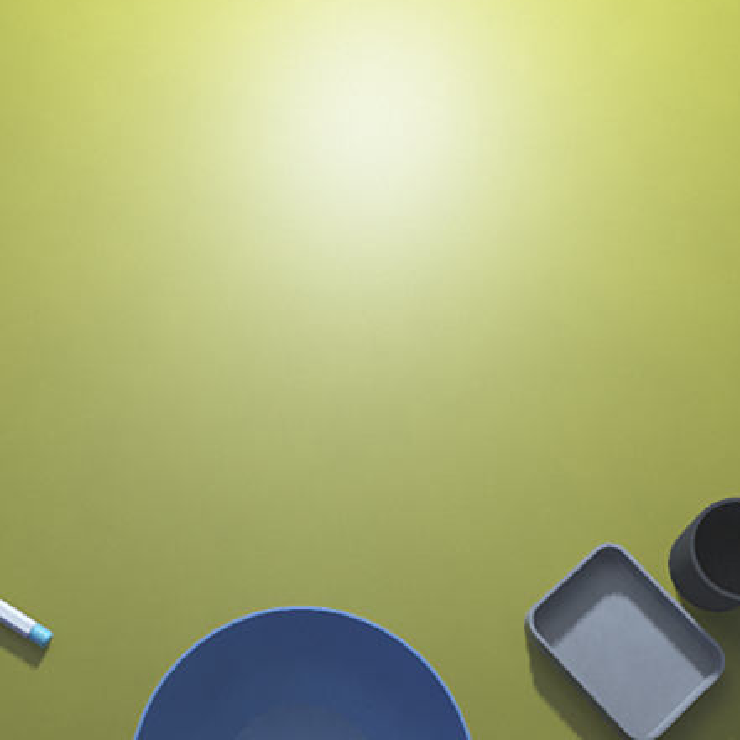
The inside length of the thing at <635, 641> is 80 mm.
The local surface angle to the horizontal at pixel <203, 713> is 50 degrees.
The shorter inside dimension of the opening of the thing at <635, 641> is 60 mm.
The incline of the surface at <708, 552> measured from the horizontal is 0 degrees.
